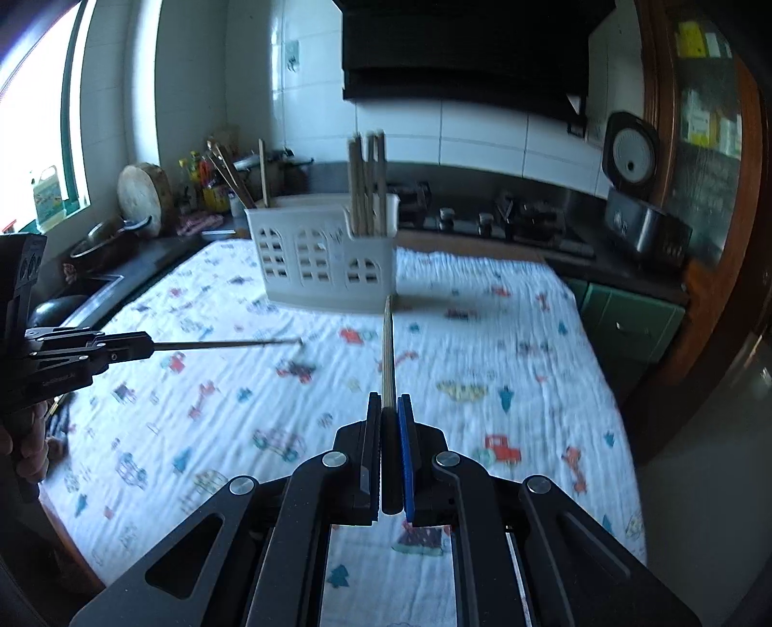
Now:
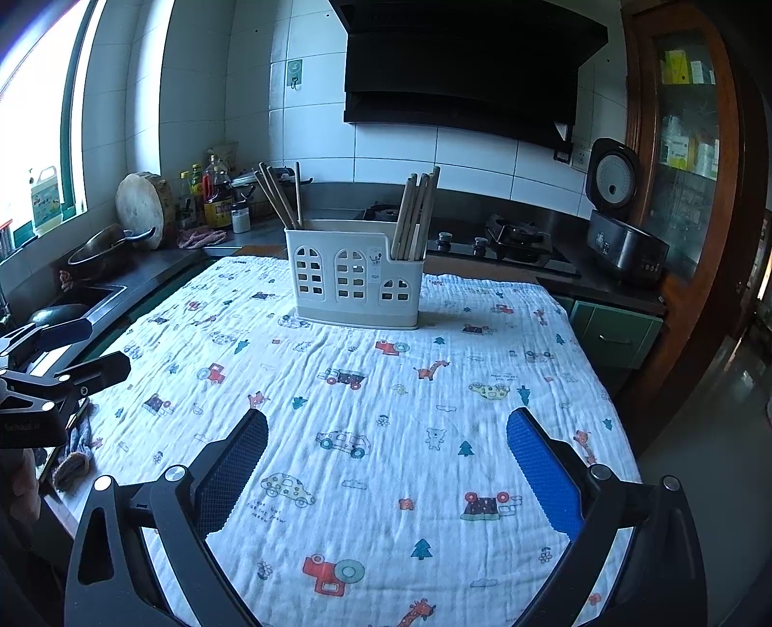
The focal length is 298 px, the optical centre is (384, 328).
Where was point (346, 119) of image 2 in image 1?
[345, 97]
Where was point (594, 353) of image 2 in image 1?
[606, 344]
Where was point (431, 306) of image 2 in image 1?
[413, 288]
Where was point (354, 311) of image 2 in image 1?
[321, 294]
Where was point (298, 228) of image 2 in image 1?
[261, 208]
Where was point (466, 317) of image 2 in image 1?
[453, 301]
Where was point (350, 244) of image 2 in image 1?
[309, 221]
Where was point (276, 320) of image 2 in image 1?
[246, 305]
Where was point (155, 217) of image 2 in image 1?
[153, 206]
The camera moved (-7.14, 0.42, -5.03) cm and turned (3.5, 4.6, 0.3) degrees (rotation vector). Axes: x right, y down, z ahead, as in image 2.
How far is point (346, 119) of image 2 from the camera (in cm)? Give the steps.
Same point in image 1: (345, 97)
Lens distortion: too large to triangulate
Depth ≈ 94.2 cm
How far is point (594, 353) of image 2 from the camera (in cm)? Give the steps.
Same point in image 1: (606, 344)
Lens distortion: too large to triangulate
Depth ≈ 76.8 cm
